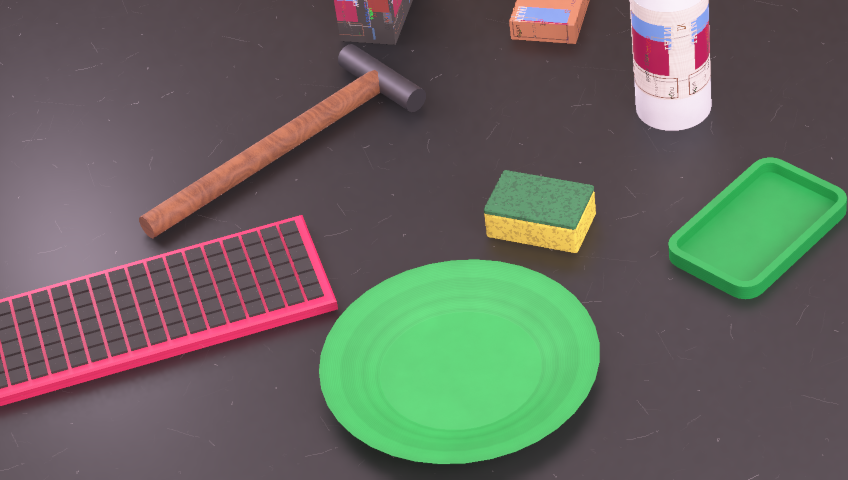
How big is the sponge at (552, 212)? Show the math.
Actual size ≈ 10.1 cm
Edges: (488, 201), (592, 220)
Apparent size = √((592 - 488)² + (220 - 201)²) = 106 px
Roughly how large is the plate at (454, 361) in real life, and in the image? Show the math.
Actual size ≈ 25.4 cm
Edges: (320, 383), (598, 339)
Apparent size = √((598 - 320)² + (383 - 339)²) = 281 px
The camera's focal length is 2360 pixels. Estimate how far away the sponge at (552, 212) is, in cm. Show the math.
Distance = focal length × actual size / apparent size = 2360 × 10.1 / 106 = 224.9 cm
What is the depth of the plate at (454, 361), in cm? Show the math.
Distance = focal length × actual size / apparent size = 2360 × 25.4 / 281 = 213.3 cm
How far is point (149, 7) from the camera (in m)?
2.603
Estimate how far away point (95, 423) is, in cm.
215.1
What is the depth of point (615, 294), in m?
2.202
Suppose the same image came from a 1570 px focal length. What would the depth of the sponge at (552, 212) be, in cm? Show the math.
Distance = focal length × actual size / apparent size = 1570 × 10.1 / 106 = 149.6 cm
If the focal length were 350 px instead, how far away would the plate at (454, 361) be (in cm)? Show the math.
Distance = focal length × actual size / apparent size = 350 × 25.4 / 281 = 31.6 cm
